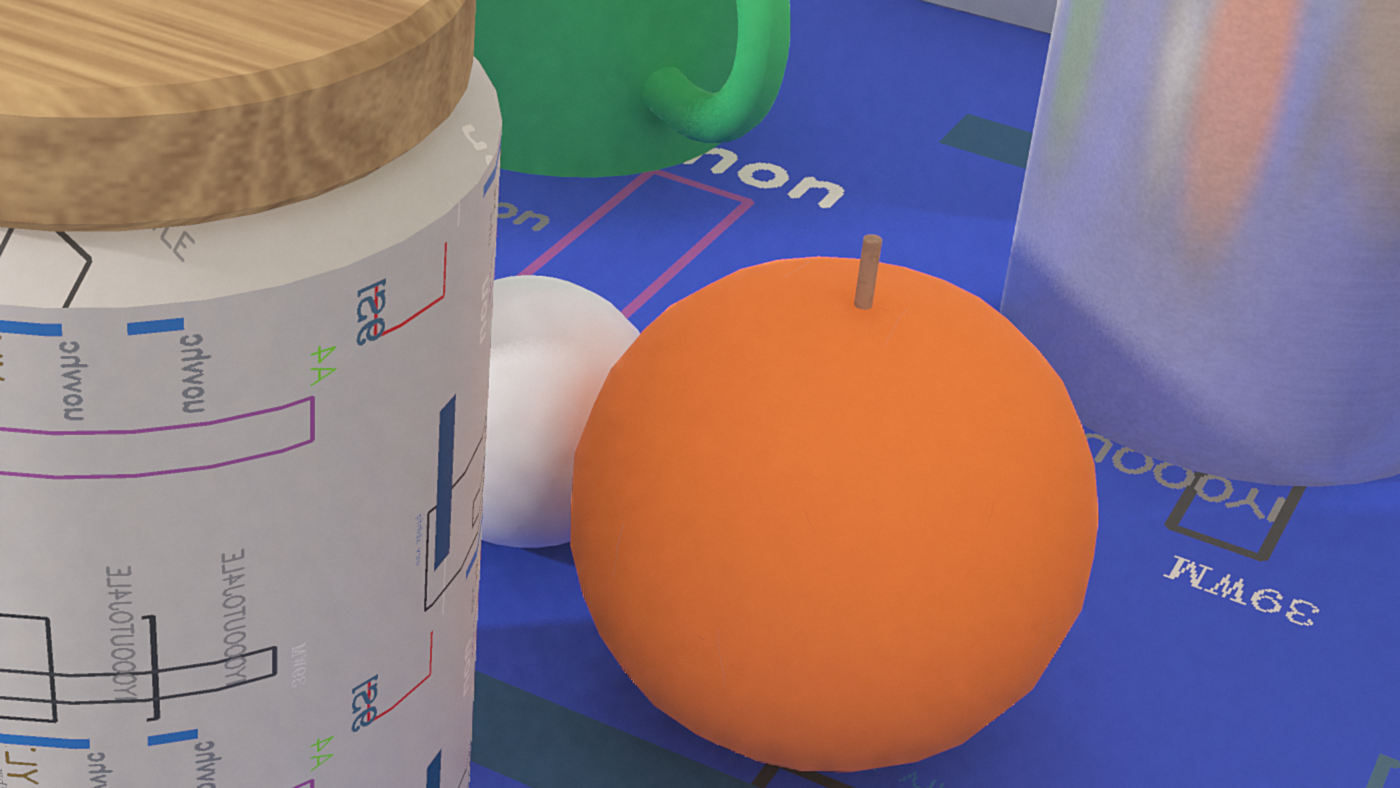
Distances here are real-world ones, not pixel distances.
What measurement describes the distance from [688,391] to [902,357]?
0.093 ft

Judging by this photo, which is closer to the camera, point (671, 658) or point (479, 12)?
point (671, 658)

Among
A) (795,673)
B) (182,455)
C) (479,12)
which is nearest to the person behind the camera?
(182,455)

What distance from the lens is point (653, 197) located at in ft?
1.58

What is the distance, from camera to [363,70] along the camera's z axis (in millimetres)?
226

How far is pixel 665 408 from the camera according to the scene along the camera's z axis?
0.31 m

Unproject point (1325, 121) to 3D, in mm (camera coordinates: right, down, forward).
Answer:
(99, -43, 375)

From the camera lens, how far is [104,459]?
229mm

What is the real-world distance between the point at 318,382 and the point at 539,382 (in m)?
0.12

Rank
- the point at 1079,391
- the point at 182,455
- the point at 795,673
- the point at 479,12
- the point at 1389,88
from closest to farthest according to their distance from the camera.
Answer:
the point at 182,455, the point at 795,673, the point at 1389,88, the point at 1079,391, the point at 479,12

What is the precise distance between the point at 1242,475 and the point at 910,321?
4.75 inches

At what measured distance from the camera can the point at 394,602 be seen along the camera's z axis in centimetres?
26.0

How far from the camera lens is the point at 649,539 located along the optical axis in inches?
12.16

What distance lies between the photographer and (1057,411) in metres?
0.32

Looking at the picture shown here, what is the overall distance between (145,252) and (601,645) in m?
0.15

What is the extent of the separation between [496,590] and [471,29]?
0.457 feet

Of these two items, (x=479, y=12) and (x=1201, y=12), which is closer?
(x=1201, y=12)

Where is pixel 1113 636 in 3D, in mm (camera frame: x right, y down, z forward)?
(65, 38, 373)

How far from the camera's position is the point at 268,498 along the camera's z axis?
23.9 cm

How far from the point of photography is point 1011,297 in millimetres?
441

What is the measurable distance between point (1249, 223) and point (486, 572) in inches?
5.39

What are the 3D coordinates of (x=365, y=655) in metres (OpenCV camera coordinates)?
(-0.037, 0.029, 0.260)
